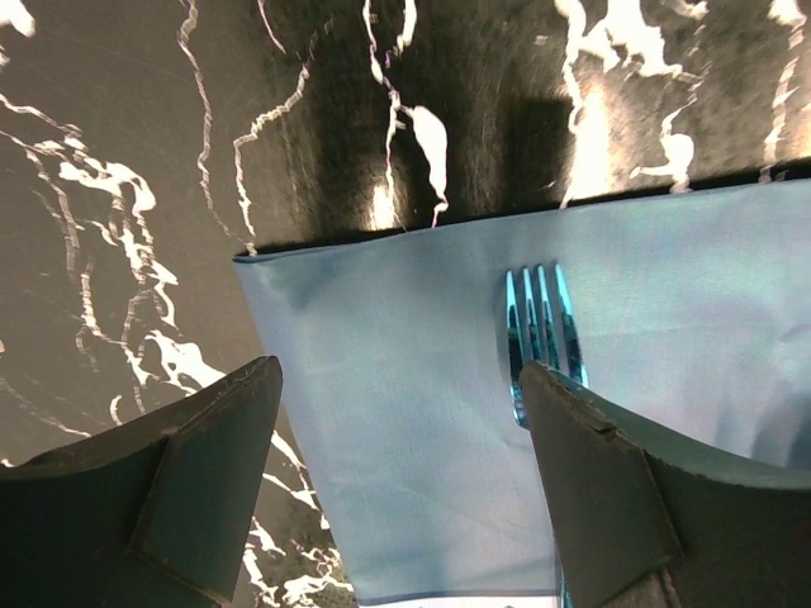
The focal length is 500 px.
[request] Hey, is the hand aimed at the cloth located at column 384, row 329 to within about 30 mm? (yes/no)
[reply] Yes
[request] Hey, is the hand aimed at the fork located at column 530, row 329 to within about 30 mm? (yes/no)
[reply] No
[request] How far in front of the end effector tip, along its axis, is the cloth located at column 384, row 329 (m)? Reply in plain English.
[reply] Along the tool axis, the cloth located at column 384, row 329 sits beyond the tool tip by 0.027 m.
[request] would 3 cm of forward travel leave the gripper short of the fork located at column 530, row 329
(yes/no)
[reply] No
